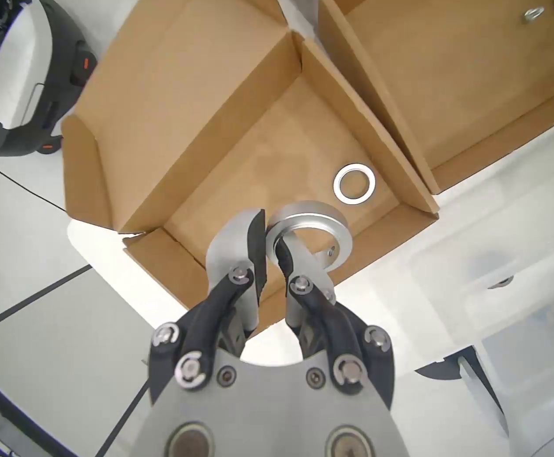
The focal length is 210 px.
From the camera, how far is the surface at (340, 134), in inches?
roughly 9.9 inches

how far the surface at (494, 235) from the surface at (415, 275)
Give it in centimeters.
roughly 11.3 centimeters

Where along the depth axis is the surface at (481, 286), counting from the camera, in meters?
roughly 0.295 meters

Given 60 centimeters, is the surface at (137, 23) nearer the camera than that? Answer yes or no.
yes

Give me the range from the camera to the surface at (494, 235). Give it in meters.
roughly 0.270 meters

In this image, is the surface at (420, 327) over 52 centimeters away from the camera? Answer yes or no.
no

